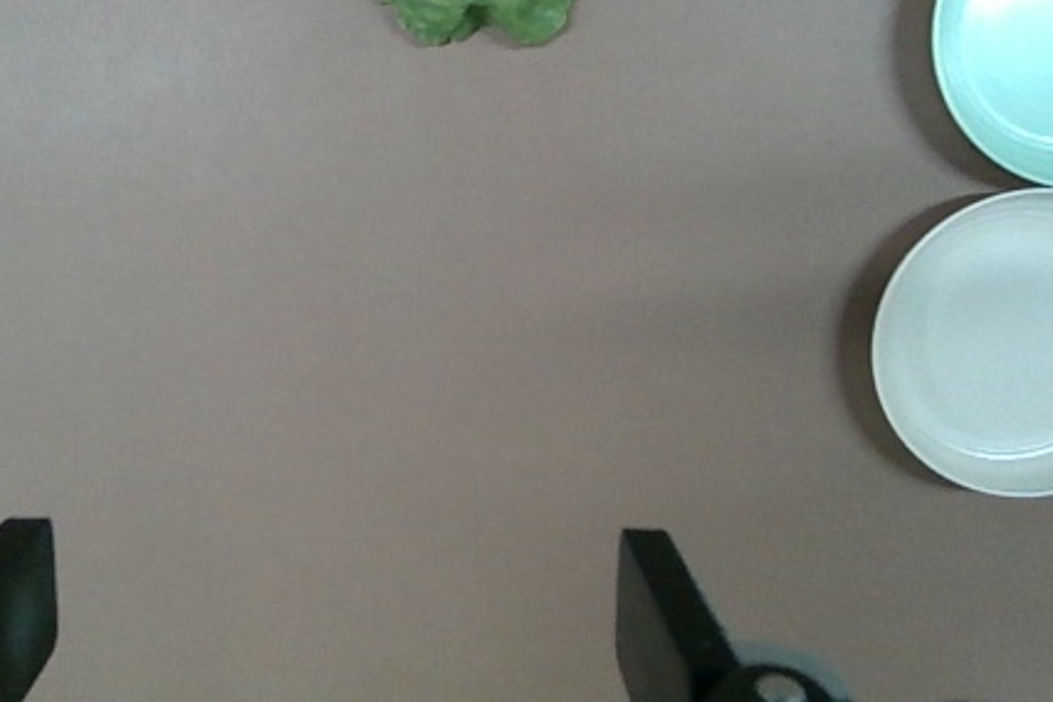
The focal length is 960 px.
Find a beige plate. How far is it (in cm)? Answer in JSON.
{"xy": [1029, 342], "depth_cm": 61.0}
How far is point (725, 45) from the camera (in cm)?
60.1
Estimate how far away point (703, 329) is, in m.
0.624
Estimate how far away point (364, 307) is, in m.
0.631
